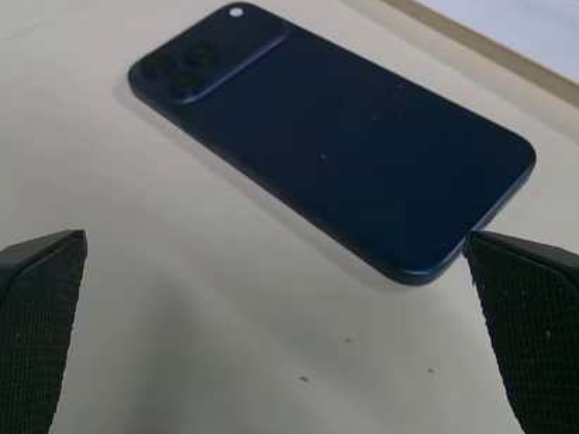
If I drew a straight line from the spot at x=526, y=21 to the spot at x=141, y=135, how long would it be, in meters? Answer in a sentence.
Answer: The distance of the spot at x=526, y=21 from the spot at x=141, y=135 is about 0.177 meters.
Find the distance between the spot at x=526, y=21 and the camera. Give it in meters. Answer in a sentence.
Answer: The range from the camera to the spot at x=526, y=21 is 0.255 meters.
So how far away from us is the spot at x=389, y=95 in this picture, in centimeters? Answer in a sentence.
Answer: From the viewpoint of this photo, the spot at x=389, y=95 is 21.7 centimeters away.
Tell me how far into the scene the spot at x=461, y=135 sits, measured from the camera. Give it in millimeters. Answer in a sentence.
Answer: The depth of the spot at x=461, y=135 is 204 millimeters.
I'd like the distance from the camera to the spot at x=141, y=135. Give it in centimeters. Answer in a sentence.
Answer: The camera is separated from the spot at x=141, y=135 by 21.9 centimeters.
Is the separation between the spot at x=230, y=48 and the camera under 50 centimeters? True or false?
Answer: true
